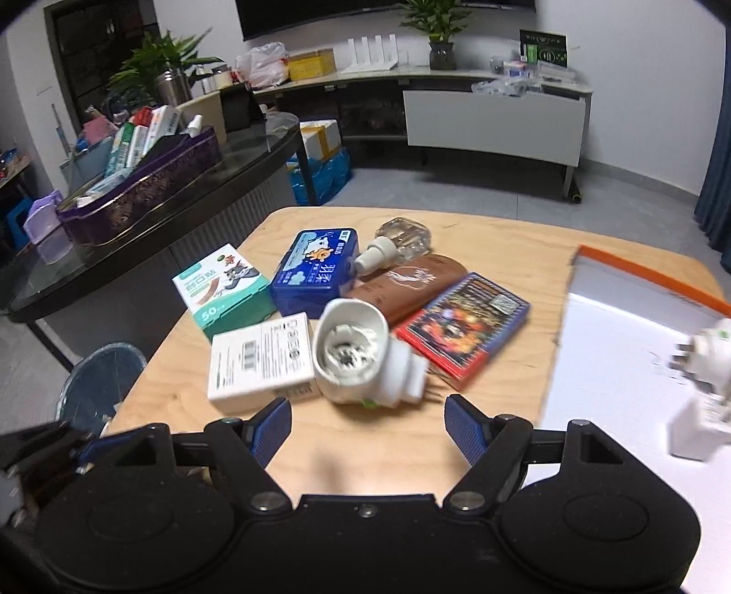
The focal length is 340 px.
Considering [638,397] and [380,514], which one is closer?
[380,514]

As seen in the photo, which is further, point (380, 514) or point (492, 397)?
point (492, 397)

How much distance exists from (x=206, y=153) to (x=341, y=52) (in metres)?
1.302

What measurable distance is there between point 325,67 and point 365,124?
0.370 m

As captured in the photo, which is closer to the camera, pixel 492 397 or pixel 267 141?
pixel 492 397

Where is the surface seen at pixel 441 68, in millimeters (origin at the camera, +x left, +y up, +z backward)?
(-278, 949, -1000)

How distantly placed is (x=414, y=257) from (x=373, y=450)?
6.78 inches

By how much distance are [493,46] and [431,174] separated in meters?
0.672

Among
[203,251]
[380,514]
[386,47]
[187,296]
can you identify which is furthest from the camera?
[386,47]

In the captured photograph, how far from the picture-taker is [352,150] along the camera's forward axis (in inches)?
56.97

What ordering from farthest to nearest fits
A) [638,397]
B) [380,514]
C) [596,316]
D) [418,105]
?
[418,105] > [596,316] > [638,397] > [380,514]

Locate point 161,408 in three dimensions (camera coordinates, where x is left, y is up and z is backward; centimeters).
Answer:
(16.4, -7.0, -23.0)

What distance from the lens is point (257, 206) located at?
0.528 m

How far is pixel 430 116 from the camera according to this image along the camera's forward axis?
96.3 cm

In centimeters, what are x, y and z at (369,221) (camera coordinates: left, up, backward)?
(-0.2, 11.0, -36.9)

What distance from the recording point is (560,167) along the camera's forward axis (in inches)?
47.13

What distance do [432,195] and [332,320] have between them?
1.104 metres

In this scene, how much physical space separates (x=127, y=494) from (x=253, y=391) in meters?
0.160

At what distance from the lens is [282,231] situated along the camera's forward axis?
1.250 ft

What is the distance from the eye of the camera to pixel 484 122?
91.4cm

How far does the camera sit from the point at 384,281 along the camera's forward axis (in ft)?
0.825

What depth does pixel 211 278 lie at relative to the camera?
28.3 centimetres

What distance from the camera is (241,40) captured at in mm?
1281
